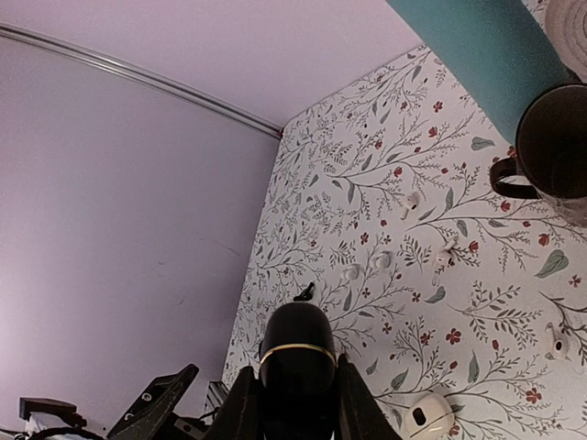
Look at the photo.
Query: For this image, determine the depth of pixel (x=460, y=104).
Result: 34 cm.
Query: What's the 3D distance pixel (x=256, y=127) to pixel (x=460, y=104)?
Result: 62 cm.
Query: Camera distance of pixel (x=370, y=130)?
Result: 50 cm.
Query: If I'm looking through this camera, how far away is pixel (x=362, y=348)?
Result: 37 cm.
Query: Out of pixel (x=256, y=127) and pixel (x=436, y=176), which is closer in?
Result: Pixel (x=436, y=176).
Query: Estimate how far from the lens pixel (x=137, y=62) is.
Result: 66 cm.
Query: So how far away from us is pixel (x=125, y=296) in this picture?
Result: 67 cm.
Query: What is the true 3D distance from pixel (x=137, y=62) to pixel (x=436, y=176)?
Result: 74 cm.
